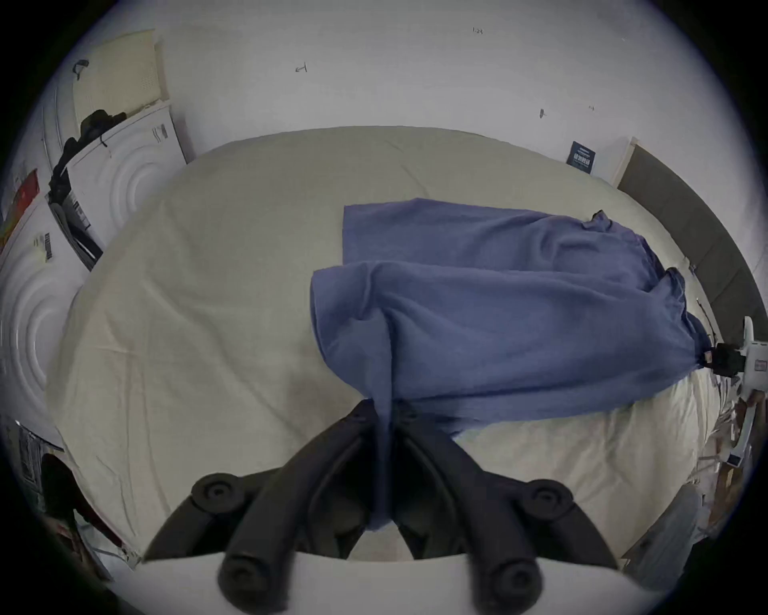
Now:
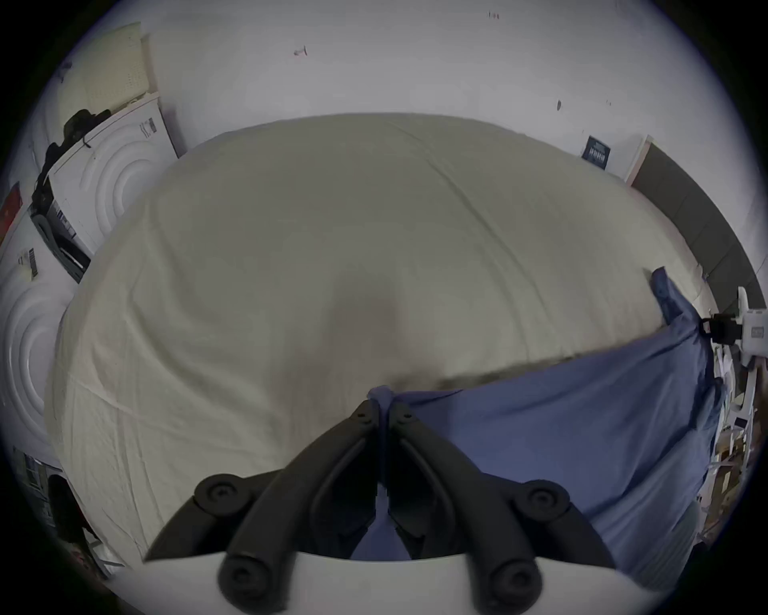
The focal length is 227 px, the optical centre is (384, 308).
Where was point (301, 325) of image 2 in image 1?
[288, 277]
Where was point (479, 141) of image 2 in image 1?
[458, 148]
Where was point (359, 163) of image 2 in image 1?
[346, 168]
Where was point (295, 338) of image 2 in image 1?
[282, 285]
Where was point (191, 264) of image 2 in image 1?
[205, 242]
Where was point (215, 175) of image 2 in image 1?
[224, 177]
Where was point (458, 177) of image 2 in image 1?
[428, 176]
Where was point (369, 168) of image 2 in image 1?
[353, 171]
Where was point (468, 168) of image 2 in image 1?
[439, 170]
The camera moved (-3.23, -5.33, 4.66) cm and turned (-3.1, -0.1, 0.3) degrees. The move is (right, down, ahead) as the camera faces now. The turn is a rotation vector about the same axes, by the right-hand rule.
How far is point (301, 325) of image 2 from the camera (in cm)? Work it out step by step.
In image 1: (288, 277)
Lens distortion: small
Corrected for the turn = (288, 277) rotated by (3.1, 0.1, -0.3) degrees = (287, 265)
Parallax in y = 265 − 325 = -60 px
Pixels from centre = 265 − 308 = -43 px
Depth = (focal length × move down − pixels from centre × move ahead) / parallax = (227 × (-5.33) − (-43) × 4.66) / (-60) = (-1209.91 − (-200.38)) / (-60) = -1009.53 / (-60) = 16.8 cm
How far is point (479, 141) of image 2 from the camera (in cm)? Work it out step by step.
In image 1: (458, 148)
Lens distortion: too large to triangulate
Depth by eye ≈ 41.3 cm
